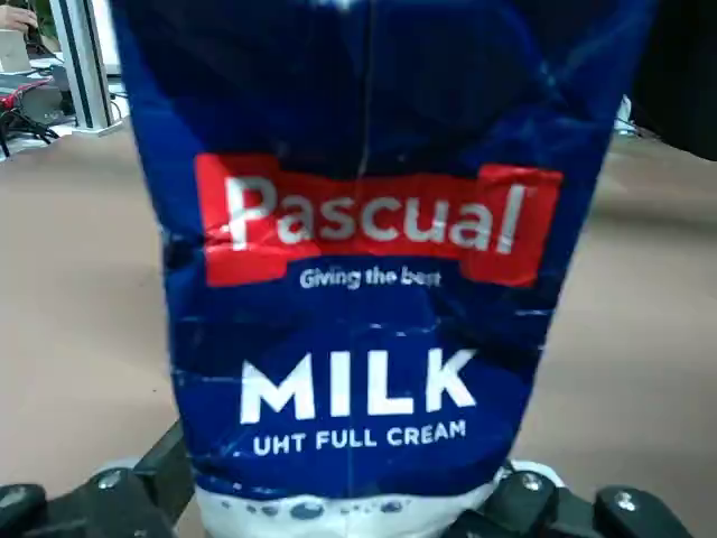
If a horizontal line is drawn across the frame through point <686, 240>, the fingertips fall below it.
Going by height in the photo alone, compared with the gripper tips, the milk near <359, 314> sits higher.
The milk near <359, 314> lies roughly 10 centimetres from the fingertips.
